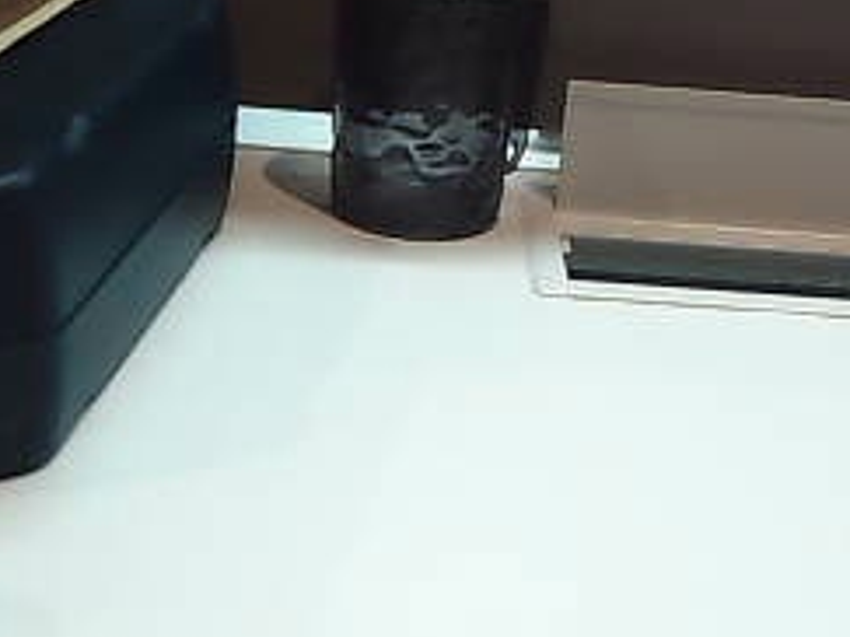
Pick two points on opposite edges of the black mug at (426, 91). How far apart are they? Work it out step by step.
Physical size ≈ 8.2 cm
Endpoints: (333, 88), (532, 95)
Size in the image = sqrt((532 - 333)^2 + (95 - 88)^2) = 199 px
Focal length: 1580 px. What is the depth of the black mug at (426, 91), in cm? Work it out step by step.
Distance from the camera = focal length * physical size / size in the image = 1580 * 8.2 / 199 = 65.1 cm
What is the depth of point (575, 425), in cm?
52.2
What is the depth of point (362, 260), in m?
0.635
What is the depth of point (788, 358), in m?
0.583
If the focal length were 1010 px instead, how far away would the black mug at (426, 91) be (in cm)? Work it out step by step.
Distance from the camera = focal length * physical size / size in the image = 1010 * 8.2 / 199 = 41.6 cm
